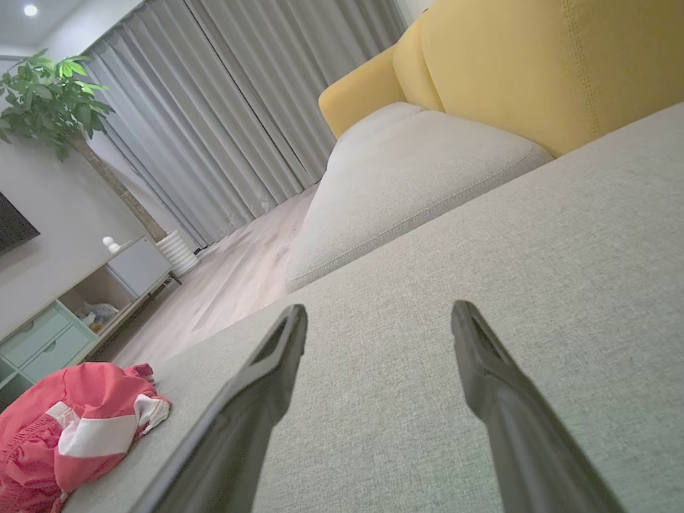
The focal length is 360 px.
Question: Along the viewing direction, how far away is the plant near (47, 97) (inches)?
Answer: 112.4 inches or so.

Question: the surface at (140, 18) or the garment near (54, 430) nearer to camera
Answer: The garment near (54, 430) is the nearer one.

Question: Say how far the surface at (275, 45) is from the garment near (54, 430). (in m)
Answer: About 3.723 metres apart.

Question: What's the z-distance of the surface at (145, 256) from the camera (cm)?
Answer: About 298.8 centimetres.

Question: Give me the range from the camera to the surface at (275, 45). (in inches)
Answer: About 135.8 inches.

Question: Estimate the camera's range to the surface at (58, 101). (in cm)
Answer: It's 292.5 centimetres away.

